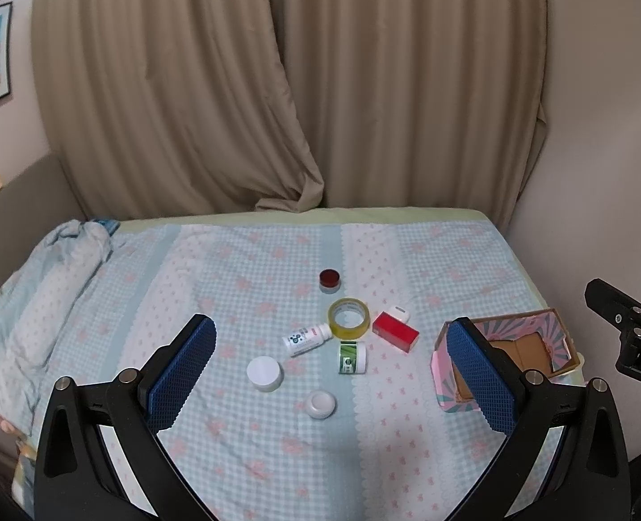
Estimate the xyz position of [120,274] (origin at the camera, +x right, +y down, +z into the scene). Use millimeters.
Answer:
(-735, 63, 818)

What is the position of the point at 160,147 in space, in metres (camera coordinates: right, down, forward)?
(-0.576, -0.390, 0.801)

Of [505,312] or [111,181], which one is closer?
[505,312]

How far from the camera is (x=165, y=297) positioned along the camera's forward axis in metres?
0.75

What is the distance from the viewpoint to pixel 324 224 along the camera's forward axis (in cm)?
96.6

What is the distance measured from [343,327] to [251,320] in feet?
0.80

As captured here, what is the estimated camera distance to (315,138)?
2.834 feet

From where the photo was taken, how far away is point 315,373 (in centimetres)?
59.0

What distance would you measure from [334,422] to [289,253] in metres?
0.53

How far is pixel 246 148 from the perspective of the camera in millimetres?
830

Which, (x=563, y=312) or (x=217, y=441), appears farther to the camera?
(x=563, y=312)

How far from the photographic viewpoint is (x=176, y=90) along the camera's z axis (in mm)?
669

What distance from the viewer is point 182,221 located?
3.408ft

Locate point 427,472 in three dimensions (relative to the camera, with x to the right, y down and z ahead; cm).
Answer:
(20.4, 42.8, 39.7)

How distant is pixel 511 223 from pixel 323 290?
0.90 meters

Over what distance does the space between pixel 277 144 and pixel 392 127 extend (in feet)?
1.26

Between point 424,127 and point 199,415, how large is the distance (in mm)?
1083

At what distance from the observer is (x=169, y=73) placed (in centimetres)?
62.4

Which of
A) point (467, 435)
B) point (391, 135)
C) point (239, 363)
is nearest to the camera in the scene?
point (467, 435)

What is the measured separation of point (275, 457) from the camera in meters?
0.44

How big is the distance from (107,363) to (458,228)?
123.1 centimetres

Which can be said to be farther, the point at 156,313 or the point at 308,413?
the point at 156,313

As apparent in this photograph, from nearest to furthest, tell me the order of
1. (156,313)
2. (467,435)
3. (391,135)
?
(467,435) → (156,313) → (391,135)
